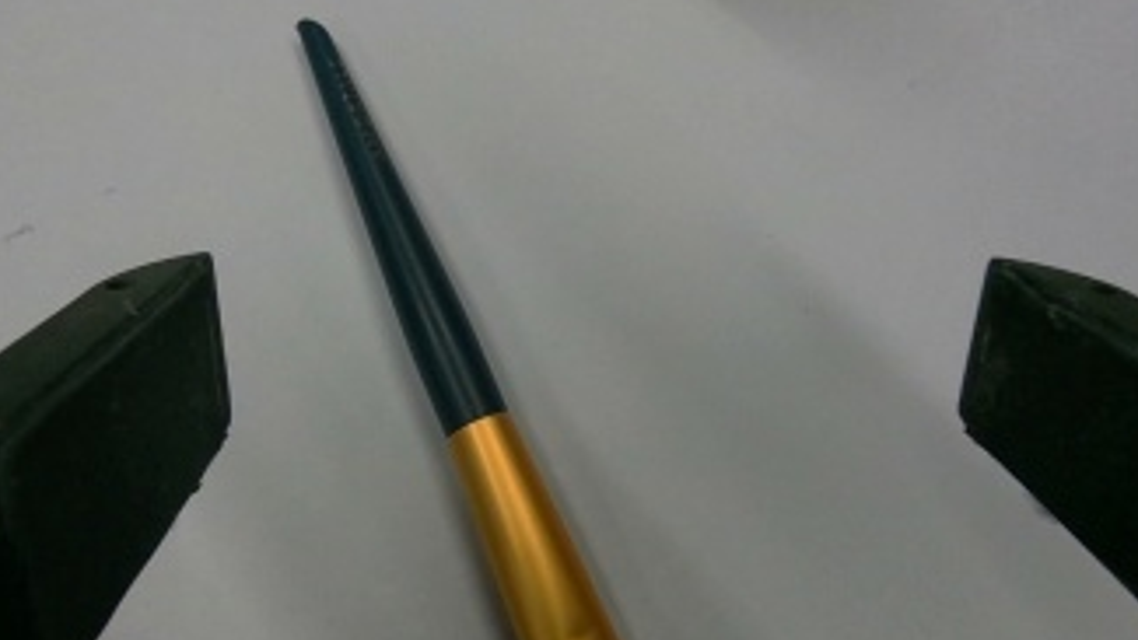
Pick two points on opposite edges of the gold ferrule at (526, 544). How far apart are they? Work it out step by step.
True size ~ 1.4 cm
Opposite edges: (490, 561), (563, 527)
Apparent size = sqrt((563 - 490)**2 + (561 - 527)**2) = 81 px
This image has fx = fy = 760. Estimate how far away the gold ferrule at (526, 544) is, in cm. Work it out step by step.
Depth = focal length * true size / apparent size = 760 * 1.4 / 81 = 13.1 cm
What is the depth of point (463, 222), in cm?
16.7
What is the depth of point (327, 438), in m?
0.144
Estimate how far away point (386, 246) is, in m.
0.154
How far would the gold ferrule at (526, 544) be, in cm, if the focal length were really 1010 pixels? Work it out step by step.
Depth = focal length * true size / apparent size = 1010 * 1.4 / 81 = 17.5 cm
